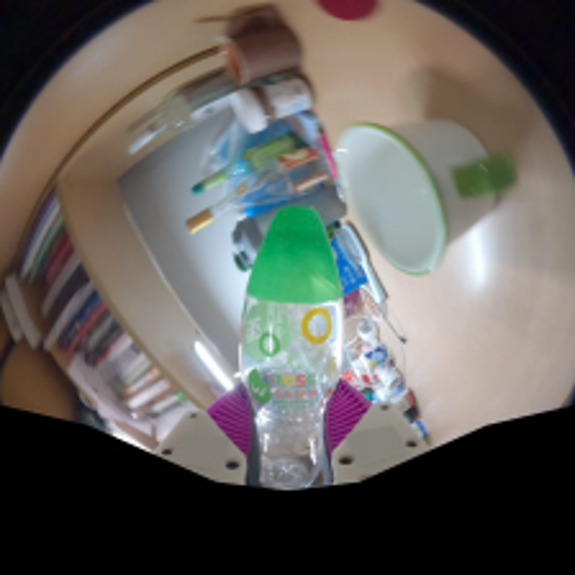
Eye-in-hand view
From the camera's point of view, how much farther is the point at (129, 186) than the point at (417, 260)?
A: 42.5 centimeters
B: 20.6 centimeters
A
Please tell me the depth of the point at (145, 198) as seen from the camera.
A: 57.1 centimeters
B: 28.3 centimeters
A
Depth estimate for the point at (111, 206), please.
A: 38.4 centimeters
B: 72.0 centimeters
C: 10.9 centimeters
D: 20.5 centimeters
A
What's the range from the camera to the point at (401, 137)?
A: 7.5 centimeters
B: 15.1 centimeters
A
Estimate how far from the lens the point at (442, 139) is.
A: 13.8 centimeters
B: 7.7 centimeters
B
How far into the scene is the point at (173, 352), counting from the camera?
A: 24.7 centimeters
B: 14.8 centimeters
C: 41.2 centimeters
C
